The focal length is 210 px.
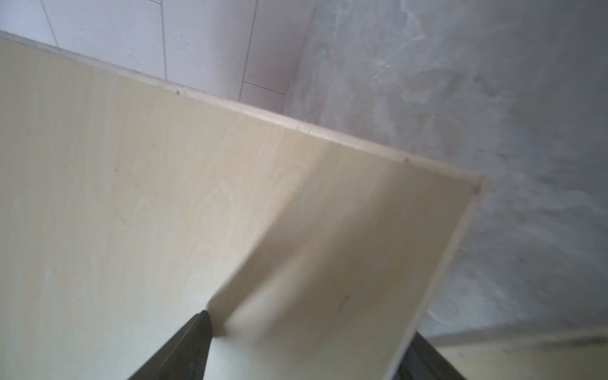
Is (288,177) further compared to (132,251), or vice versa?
(132,251)

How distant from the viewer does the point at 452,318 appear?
0.383 ft

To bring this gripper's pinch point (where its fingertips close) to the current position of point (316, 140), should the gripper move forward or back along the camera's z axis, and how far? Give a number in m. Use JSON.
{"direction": "back", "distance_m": 0.027}

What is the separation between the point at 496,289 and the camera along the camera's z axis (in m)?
0.100

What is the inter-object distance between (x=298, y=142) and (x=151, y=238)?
7.6 cm

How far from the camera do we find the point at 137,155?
0.090m

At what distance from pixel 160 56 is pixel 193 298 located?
0.418m

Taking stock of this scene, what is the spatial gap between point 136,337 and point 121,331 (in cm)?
1.0

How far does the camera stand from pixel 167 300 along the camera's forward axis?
9.4cm

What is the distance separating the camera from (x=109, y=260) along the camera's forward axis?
10.2 centimetres

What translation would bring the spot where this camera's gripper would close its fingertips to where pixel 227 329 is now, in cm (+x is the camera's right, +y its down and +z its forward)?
(-2.8, -0.2, -0.9)

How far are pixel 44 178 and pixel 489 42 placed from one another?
23.4 cm

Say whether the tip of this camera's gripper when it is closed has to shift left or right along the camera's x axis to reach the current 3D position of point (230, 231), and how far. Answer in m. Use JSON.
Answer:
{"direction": "left", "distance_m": 0.026}

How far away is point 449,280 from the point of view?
11.9 centimetres

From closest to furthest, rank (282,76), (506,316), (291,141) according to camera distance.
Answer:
(291,141) < (506,316) < (282,76)

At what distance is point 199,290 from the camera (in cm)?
8.8

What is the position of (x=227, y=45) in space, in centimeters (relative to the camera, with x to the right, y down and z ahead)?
(-11.1, -23.5, 34.8)

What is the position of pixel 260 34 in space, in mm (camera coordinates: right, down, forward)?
(-56, -246, 339)

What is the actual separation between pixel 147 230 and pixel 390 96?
0.588 feet

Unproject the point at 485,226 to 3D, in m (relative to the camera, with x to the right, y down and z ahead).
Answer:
(0.095, 0.013, 0.106)

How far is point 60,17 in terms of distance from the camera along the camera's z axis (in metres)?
0.314

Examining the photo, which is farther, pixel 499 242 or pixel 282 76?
pixel 282 76

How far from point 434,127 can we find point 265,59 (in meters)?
0.325

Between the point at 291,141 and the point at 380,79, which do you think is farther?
the point at 380,79

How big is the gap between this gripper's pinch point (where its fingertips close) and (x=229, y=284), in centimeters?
3.5

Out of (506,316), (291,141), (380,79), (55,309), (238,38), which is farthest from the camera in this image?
(238,38)

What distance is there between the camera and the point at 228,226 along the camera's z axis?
82 mm
